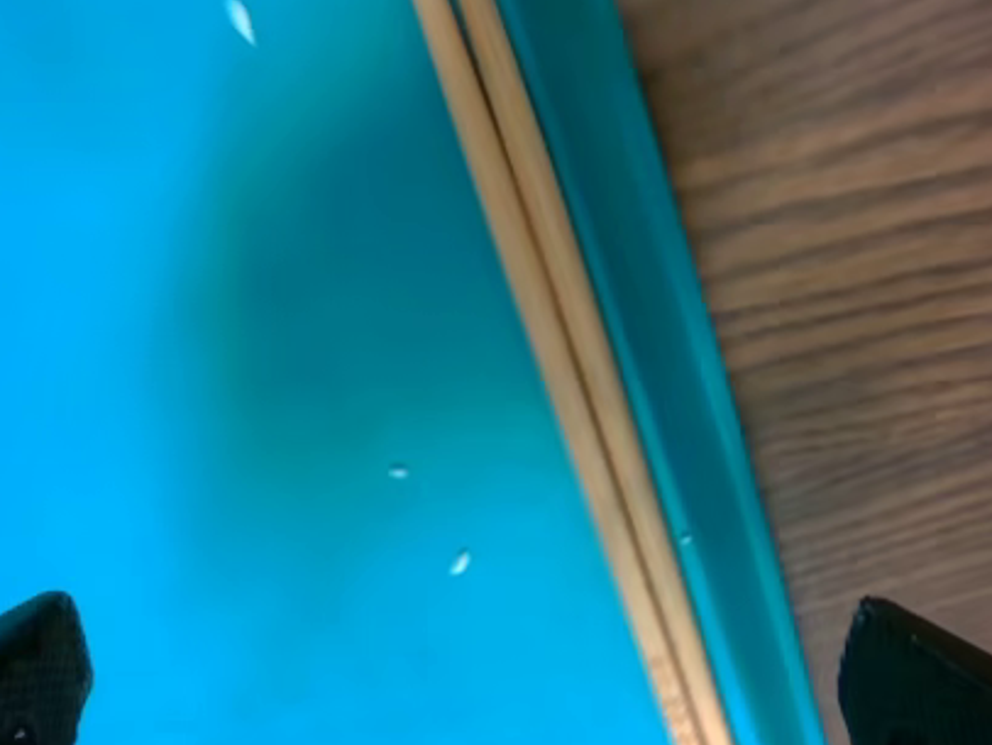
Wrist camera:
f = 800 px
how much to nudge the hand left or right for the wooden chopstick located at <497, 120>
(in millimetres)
Probably 6 mm to the right.

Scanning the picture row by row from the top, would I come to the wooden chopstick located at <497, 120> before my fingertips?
Yes.

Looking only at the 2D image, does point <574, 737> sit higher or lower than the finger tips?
Point <574, 737> is lower in the 2D image.

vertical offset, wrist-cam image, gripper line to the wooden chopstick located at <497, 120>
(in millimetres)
Nudge it 50 mm up.

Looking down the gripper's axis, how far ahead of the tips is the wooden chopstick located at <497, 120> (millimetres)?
Estimated 72 mm.

